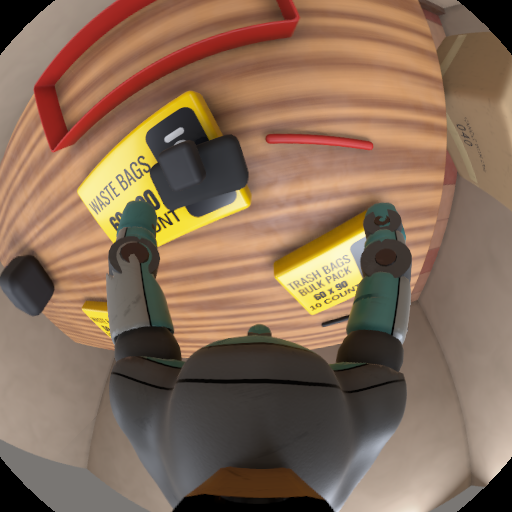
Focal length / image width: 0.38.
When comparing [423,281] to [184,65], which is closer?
[184,65]

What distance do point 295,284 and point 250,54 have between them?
42.1 cm

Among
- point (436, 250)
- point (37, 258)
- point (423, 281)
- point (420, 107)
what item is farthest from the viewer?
point (423, 281)

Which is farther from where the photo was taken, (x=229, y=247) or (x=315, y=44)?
(x=229, y=247)

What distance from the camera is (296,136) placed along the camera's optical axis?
0.25 meters

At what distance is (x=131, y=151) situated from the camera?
0.23 meters

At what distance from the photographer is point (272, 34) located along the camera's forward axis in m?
0.14

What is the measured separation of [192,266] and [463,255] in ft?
6.30

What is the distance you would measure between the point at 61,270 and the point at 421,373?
8.739 feet

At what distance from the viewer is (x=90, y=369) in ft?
5.71

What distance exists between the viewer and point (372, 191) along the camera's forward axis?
0.31 meters

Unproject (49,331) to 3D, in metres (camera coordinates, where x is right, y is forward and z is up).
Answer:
(-2.564, 1.319, -0.937)

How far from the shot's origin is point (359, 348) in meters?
0.05

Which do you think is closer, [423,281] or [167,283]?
[167,283]

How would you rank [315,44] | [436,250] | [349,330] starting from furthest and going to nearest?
[436,250] > [315,44] > [349,330]

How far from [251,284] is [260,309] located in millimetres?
106

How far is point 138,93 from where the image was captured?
0.659ft

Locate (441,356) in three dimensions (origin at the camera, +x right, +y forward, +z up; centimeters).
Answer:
(190.6, 117.2, -103.3)

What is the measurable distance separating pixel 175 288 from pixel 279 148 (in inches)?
16.37

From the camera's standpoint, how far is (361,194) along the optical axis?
31.5cm

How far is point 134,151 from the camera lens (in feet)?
0.74

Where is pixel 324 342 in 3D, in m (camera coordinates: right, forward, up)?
(0.264, 0.675, -0.334)

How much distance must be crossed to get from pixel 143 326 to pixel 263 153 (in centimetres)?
29.7
